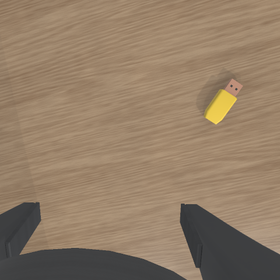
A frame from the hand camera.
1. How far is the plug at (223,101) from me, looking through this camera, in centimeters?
21.9
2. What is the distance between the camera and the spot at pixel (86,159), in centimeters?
24.1
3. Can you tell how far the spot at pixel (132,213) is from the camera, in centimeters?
25.4
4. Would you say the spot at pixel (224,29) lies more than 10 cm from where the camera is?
yes
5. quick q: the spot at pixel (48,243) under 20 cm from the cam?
no
